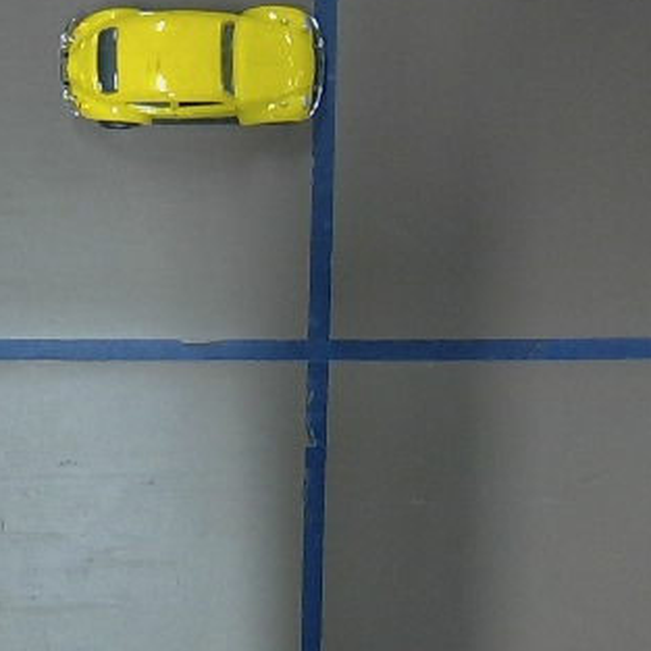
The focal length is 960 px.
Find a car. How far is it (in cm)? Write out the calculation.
Location: (136, 67)
Endpoints: (61, 69), (323, 65)
Span in pixels = √((323 - 61)² + (69 - 65)²) = 262 px
Actual span ≈ 11.3 cm
Depth = focal length × actual span / span in pixels = 960 × 11.3 / 262 = 41.4 cm
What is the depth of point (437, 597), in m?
0.476
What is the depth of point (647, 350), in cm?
45.1
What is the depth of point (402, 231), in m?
0.441
